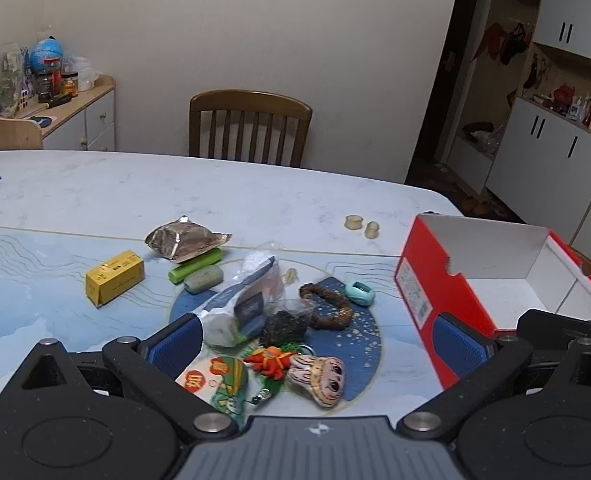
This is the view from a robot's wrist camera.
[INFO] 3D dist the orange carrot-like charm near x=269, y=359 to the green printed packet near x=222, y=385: 0.068m
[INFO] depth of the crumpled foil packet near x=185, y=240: 0.442m
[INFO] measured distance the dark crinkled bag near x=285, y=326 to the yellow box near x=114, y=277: 0.205m
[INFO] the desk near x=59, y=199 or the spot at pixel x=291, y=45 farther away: the spot at pixel x=291, y=45
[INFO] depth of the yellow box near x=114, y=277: 0.376m
